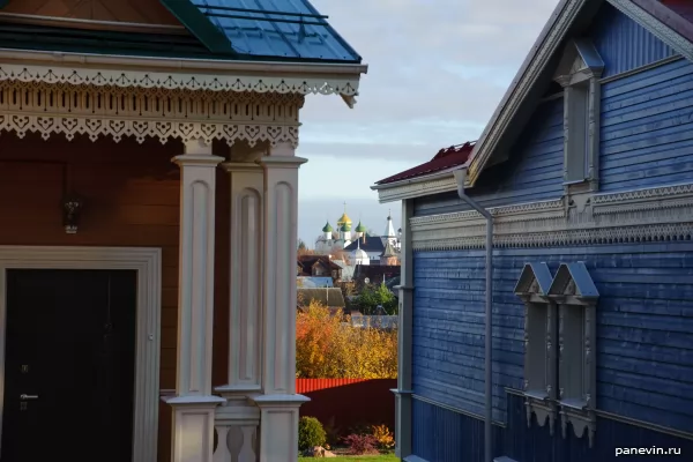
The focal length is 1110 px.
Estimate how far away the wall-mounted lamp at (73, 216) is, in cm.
946.1
